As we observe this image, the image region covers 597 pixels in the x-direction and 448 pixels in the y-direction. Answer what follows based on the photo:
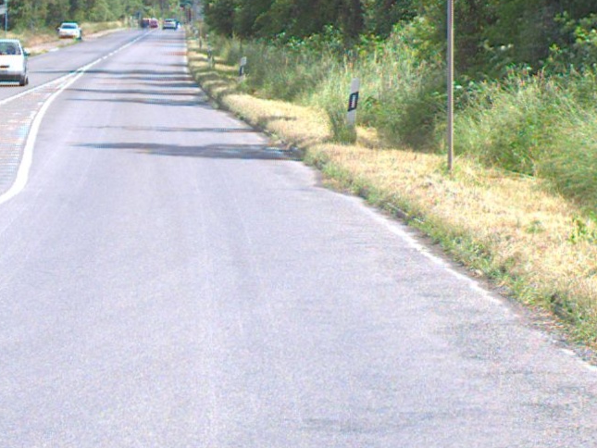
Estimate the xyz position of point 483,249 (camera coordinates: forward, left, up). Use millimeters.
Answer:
(23107, -1343, -184)

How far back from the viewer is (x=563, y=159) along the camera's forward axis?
34961 millimetres

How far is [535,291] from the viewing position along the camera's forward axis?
19748 millimetres

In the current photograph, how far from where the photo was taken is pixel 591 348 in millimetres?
16526

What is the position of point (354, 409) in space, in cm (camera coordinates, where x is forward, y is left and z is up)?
(1360, -24, -79)

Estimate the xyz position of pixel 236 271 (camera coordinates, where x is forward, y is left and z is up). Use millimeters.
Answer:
(21263, 414, -320)

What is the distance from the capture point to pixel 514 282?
2070 cm

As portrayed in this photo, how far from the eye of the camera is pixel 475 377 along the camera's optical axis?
14883 millimetres

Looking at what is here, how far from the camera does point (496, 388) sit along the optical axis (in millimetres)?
14379

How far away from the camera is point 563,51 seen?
1765 inches

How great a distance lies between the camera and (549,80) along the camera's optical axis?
44715 millimetres

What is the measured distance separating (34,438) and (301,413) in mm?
1461

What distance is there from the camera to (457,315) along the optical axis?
18.2 metres
